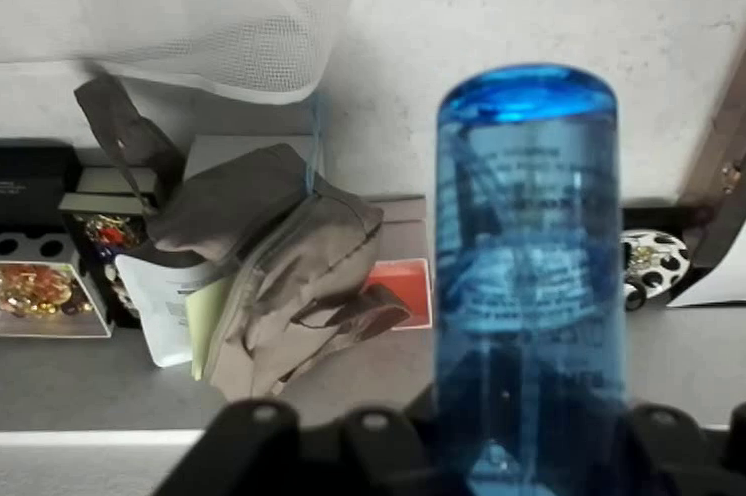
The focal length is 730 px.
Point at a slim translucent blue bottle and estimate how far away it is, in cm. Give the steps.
Location: (529, 215)
Endpoints: (434, 320), (623, 302)
Size in pixels = sqrt((623 - 434)^2 + (320 - 302)^2) = 190 px
Physical size: about 3.4 cm
Depth = focal length * physical size / size in pixels = 730 * 3.4 / 190 = 13.1 cm
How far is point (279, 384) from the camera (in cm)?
55.9
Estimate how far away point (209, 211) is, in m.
0.45
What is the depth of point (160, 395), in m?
0.62
